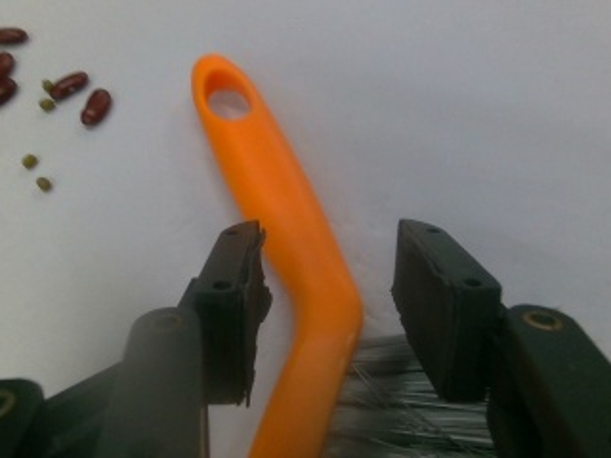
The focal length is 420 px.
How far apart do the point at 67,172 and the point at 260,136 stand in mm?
72

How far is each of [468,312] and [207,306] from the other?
45mm

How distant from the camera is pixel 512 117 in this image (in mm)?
160

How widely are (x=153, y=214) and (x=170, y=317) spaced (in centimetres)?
8.0

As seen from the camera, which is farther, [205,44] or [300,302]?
[205,44]

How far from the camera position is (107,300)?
12.8 cm

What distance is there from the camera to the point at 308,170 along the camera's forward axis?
14.9 centimetres

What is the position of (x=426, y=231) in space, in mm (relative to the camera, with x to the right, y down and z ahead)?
(27, 1, 94)

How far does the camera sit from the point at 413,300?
0.293ft

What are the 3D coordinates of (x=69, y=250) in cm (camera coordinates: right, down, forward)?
(-7.9, 0.7, 13.5)

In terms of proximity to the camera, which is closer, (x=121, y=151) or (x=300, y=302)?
(x=300, y=302)

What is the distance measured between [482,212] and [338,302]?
7.4 cm

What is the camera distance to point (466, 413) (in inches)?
4.19

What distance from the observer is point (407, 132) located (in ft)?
0.512

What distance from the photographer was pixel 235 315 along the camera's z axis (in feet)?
0.234

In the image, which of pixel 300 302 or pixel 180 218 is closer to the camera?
pixel 300 302

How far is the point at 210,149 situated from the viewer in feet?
0.497
